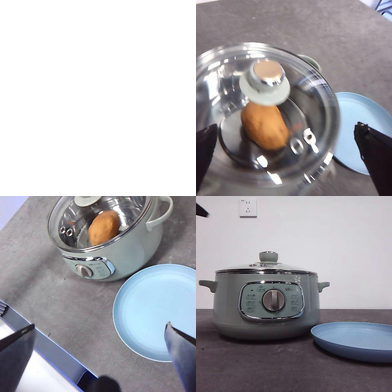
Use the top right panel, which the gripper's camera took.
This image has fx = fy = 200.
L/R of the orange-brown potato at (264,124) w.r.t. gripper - Left
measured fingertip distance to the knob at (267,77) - 138 millimeters
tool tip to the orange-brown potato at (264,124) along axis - 163 millimeters
